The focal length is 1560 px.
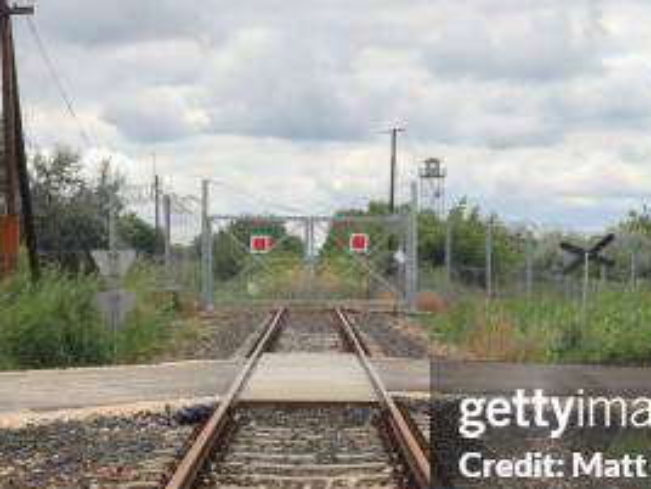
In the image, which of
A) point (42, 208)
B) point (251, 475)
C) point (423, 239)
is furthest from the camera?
point (423, 239)

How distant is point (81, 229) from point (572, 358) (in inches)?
1217

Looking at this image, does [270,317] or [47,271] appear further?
[270,317]

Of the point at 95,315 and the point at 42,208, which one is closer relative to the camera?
the point at 95,315

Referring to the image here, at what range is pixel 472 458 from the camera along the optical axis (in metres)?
12.7

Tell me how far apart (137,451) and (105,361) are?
38.4 feet

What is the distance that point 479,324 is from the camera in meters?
28.6

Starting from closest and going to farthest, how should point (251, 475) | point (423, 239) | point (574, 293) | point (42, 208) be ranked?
1. point (251, 475)
2. point (574, 293)
3. point (42, 208)
4. point (423, 239)

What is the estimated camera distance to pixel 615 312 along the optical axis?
2336 cm

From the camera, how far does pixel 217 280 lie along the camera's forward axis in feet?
199

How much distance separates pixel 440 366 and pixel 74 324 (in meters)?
5.89

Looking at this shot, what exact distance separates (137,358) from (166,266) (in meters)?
16.8

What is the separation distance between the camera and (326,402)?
16.4 metres

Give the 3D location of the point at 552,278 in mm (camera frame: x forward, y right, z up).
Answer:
(44306, 6426, -967)

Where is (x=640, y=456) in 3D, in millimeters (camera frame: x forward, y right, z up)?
(12919, 2602, -1749)

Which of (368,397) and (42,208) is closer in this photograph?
(368,397)

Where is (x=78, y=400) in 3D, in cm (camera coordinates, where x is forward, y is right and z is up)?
(1752, -278, -175)

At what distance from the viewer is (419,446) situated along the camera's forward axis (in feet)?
39.3

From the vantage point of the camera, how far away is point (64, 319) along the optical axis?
24.3 meters

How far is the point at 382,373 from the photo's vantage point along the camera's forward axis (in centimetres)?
2071

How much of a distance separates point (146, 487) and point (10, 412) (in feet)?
19.4

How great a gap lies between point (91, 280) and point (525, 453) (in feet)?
49.6

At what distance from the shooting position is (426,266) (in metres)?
56.6
